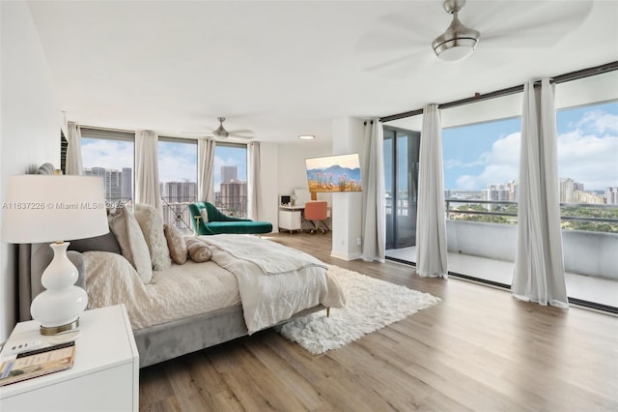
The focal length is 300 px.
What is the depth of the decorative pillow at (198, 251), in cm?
268.4
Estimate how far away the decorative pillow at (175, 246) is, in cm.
266.2
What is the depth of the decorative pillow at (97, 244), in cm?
204.3
